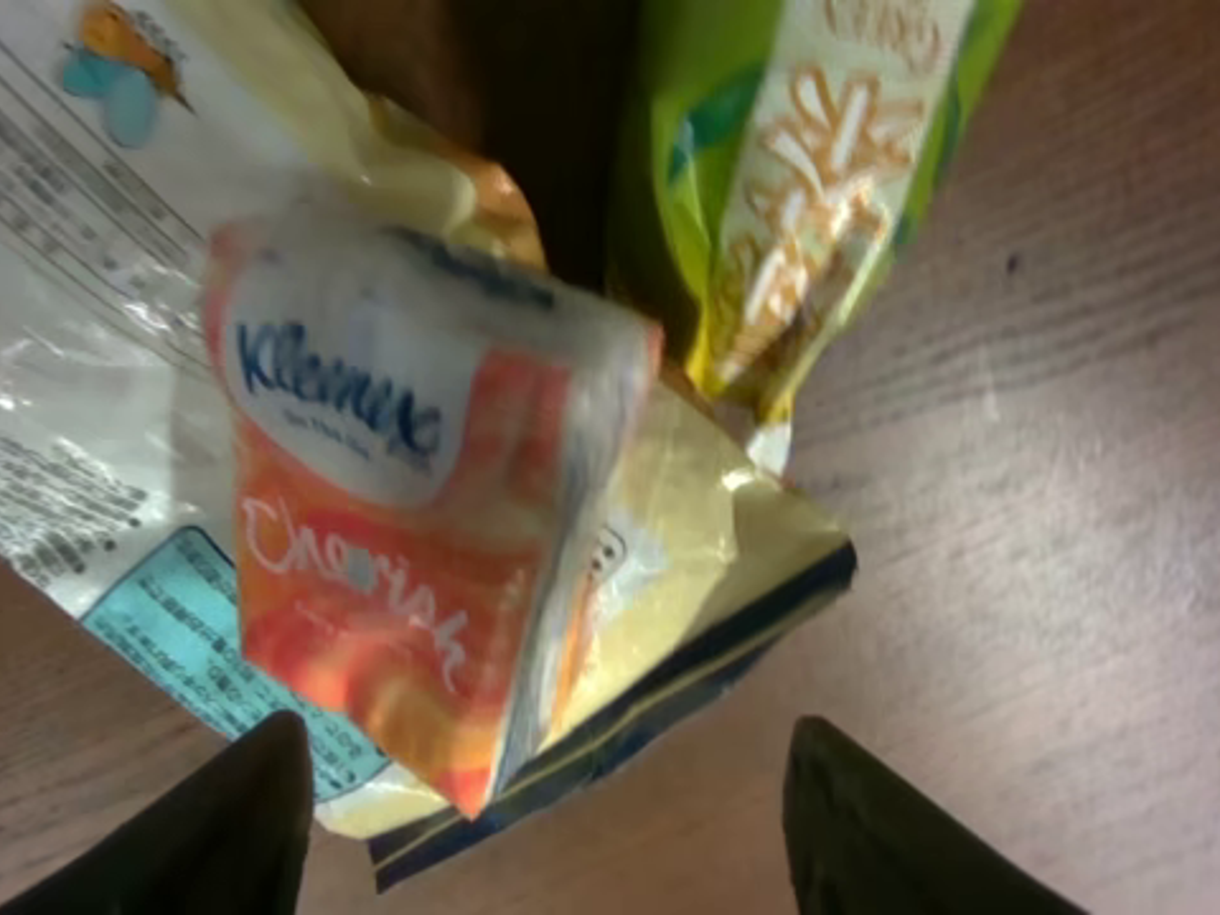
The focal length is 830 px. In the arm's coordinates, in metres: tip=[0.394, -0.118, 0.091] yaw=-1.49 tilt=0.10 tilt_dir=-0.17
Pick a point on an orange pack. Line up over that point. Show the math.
Orange pack: pixel (435, 377)
Going straight down, the gripper lands at: (541, 688)
Gap right in the image ≈ -0.012 m
Gap up in the image ≈ 0.043 m
Image right, in the arm's axes = (cos(yaw), sin(yaw)) = (cos(-1.49), sin(-1.49)) = (0.081, -0.997)
Image up, in the arm's axes = (-sin(yaw), cos(yaw)) = (0.997, 0.081)
Move = gap right × image right + gap up × image up = -0.012 × (0.081, -0.997) + 0.043 × (0.997, 0.081) = (0.042, 0.015) m
Goal = tip + move = (0.394, -0.118) + (0.042, 0.015) = (0.436, -0.103) m
Distance to move = √(0.042² + 0.015²) = 0.045 m
Lined up before the move (within 0.02 m)? 0.045 ≥ 0.02, so no
